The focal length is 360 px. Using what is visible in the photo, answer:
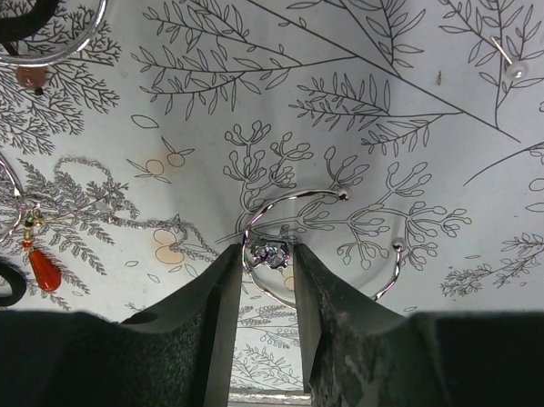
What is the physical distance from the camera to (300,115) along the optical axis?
11.9cm

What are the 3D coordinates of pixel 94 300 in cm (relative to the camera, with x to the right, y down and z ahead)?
(-8.8, 4.8, 17.4)

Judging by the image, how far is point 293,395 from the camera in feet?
0.720

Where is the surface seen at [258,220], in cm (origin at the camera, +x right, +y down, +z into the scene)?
(-0.5, 0.7, 14.3)

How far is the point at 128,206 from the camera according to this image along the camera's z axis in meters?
0.142

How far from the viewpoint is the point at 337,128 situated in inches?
4.75

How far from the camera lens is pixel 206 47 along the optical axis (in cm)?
10.8

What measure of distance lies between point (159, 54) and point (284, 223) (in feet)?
0.248

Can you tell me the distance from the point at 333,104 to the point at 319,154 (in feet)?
0.060

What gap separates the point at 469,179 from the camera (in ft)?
0.426

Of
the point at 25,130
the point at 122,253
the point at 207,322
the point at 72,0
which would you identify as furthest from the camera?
the point at 122,253

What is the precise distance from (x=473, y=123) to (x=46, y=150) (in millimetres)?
150

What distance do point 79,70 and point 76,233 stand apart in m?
0.071

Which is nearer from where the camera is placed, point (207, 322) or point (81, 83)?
point (207, 322)

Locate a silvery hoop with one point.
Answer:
[321,195]

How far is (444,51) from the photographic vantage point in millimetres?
106

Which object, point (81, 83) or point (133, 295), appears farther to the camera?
point (133, 295)

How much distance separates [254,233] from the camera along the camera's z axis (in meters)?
0.147
